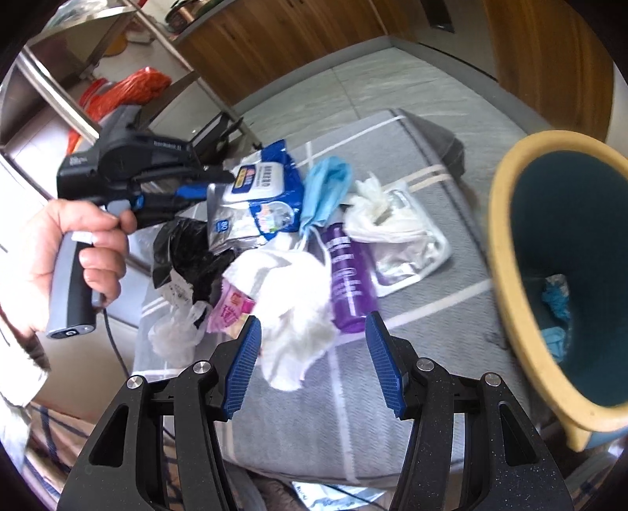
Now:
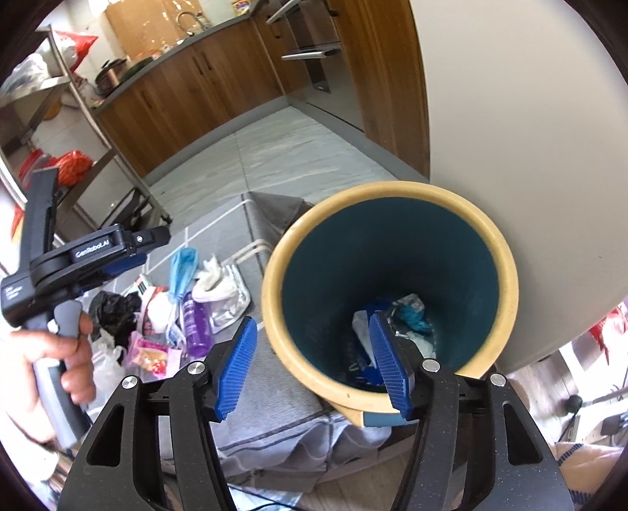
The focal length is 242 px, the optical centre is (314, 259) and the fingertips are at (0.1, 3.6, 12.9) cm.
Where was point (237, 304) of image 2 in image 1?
[425, 252]
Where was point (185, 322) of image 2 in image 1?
[334, 274]
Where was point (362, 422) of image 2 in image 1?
[584, 443]
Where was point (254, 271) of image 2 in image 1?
[443, 206]
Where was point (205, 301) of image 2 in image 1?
[371, 241]
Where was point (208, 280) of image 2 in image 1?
[375, 207]
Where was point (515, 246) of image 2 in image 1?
out of view
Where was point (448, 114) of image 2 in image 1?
out of view
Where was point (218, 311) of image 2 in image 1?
[388, 262]
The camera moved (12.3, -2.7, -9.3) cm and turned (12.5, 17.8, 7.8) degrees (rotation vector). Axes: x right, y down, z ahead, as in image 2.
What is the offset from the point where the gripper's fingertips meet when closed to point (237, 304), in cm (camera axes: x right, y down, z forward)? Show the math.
Match in image 1: (425, 252)
Lens distortion: too large to triangulate
Depth: about 27.8 cm
Right of the camera: about -9.3 cm
Down from the camera: about 5.3 cm
From the fingertips = (right, down, depth) - fingertips = (-9.3, 5.3, 27.8) - (0.1, 3.6, 12.9) = (-9.4, 1.7, 14.9) cm
Would closing now pinch that exact spot? no
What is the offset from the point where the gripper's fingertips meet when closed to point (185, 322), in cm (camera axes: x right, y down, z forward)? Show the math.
Match in image 1: (334, 274)
Lens distortion: too large to triangulate
Depth: about 25.8 cm
Right of the camera: about -15.8 cm
Down from the camera: about 7.7 cm
From the fingertips = (right, down, depth) - fingertips = (-15.8, 7.7, 25.8) - (0.1, 3.6, 12.9) = (-15.9, 4.1, 12.9) cm
Would closing now pinch that exact spot? no
